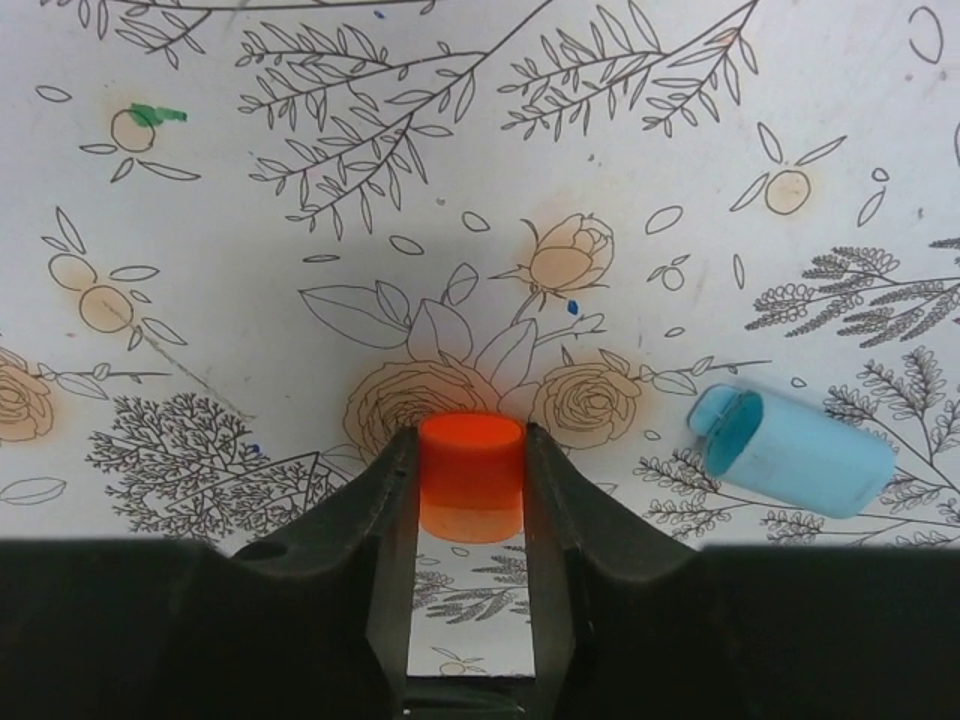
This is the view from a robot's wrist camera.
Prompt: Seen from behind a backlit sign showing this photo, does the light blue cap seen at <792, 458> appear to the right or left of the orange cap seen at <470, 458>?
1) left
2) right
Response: 1) left

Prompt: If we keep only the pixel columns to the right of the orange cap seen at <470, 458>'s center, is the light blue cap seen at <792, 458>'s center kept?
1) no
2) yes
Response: 2) yes

